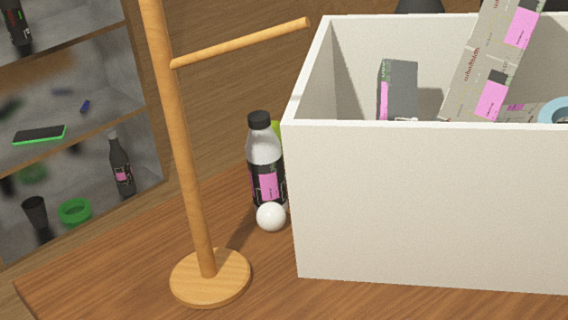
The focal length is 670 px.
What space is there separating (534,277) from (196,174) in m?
0.398

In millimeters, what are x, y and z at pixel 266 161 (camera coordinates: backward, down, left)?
(-888, 2, 22)

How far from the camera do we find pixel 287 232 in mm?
909

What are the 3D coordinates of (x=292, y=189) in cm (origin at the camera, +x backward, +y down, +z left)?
(-75.9, 3.3, -0.9)

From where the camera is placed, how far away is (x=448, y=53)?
937 millimetres

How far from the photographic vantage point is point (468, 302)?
2.532ft

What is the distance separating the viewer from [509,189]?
2.301 ft

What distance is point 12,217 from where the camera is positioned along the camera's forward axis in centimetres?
223.7

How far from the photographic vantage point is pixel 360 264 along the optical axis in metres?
0.802

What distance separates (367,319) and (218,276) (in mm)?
191

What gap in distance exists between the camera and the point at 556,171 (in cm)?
67.8

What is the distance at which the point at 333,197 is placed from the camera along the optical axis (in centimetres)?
75.4

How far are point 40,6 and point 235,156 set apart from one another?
81.6 centimetres

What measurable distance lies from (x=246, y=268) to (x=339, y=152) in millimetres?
214

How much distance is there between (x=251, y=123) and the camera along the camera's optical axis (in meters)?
0.869

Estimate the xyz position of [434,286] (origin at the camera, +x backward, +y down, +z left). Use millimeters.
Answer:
(-798, 150, -179)
